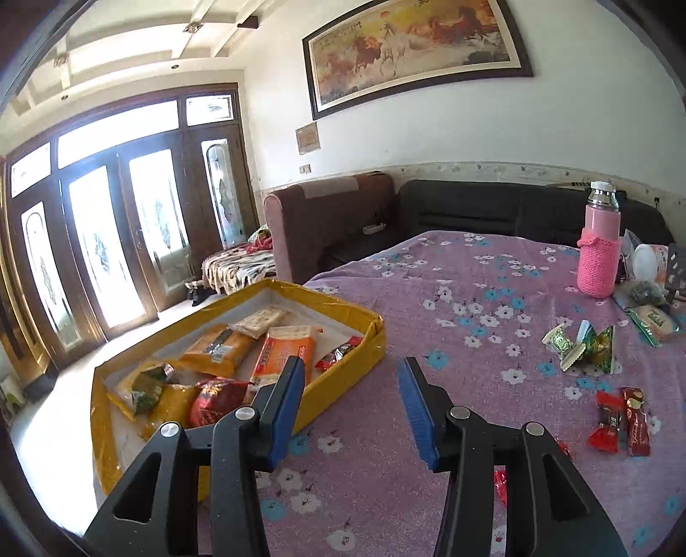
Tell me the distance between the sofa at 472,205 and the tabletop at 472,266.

Approx. 1.11 meters

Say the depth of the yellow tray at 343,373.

Approx. 0.23 meters

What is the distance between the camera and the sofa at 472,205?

Approx. 1.37 meters

